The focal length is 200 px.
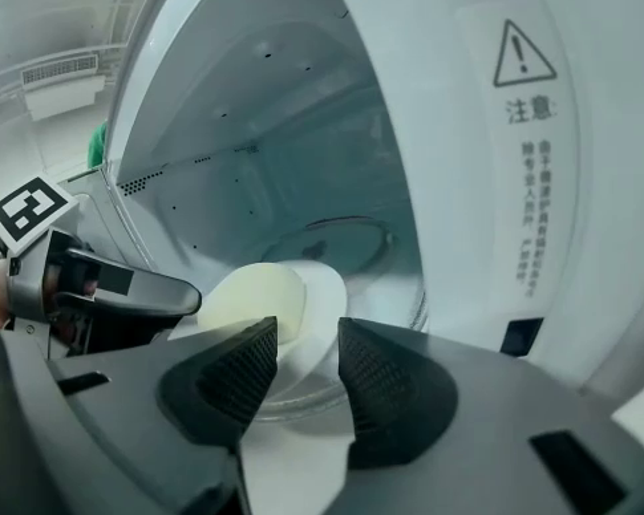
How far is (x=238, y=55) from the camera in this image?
68mm

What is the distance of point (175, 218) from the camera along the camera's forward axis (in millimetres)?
234

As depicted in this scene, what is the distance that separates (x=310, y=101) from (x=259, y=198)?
7.96 inches

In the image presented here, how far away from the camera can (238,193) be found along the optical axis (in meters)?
0.325

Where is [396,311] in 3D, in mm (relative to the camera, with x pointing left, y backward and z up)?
(-46, -124, -34)

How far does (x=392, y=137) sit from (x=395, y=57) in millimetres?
242

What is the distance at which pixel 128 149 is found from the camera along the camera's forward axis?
10.0 cm

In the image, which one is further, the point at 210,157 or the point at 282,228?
the point at 282,228

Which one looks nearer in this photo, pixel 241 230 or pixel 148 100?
pixel 148 100

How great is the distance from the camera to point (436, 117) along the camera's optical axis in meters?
0.031

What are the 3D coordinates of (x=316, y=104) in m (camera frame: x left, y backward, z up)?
(0.004, -0.225, 0.208)

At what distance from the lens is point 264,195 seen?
1.199ft

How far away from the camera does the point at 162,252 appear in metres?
0.210

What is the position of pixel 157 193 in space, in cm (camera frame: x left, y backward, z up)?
(21.1, -19.9, 7.5)

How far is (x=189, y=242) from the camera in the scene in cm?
25.5

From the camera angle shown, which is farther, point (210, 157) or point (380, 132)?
point (210, 157)

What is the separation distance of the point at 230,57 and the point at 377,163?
0.231 meters

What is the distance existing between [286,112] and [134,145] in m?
0.209

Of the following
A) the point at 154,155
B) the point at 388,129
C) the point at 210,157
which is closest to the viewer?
the point at 154,155

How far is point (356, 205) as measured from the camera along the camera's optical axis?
311 mm

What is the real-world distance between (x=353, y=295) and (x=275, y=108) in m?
0.254

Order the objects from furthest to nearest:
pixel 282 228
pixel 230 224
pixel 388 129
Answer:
pixel 282 228, pixel 230 224, pixel 388 129

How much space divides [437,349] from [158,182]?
312mm
